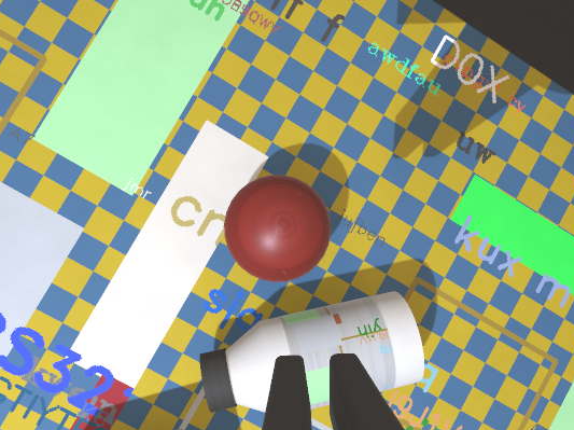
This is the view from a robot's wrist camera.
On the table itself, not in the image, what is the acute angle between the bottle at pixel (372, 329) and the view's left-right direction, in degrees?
12
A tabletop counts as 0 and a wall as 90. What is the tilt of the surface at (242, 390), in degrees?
33
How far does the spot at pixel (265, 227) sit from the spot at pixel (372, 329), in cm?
7
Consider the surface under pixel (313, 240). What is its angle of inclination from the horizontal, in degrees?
39
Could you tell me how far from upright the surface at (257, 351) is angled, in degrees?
45
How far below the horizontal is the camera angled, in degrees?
82
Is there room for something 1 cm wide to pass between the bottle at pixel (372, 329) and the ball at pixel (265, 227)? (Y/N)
Y
